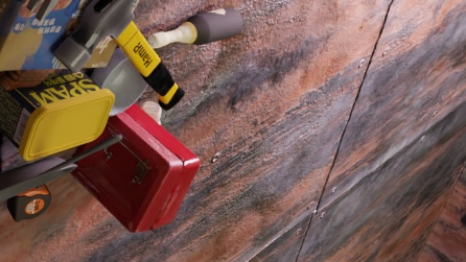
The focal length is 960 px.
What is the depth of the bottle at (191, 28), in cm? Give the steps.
Opposite edges: (147, 39), (243, 20)
Physical size ≈ 14.2 cm
Apparent size = √((243 - 147)² + (39 - 20)²) = 98 px
Depth = focal length × physical size / apparent size = 960 × 14.2 / 98 = 139.1 cm
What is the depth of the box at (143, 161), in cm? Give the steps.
Opposite edges: (85, 146), (170, 221)
Physical size ≈ 16.4 cm
Apparent size = √((170 - 85)² + (221 - 146)²) = 113 px
Depth = focal length × physical size / apparent size = 960 × 16.4 / 113 = 139.3 cm
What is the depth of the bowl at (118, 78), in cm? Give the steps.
Opposite edges: (95, 68), (126, 109)
Physical size ≈ 7.0 cm
Apparent size = √((126 - 95)² + (109 - 68)²) = 51 px
Depth = focal length × physical size / apparent size = 960 × 7.0 / 51 = 131.8 cm
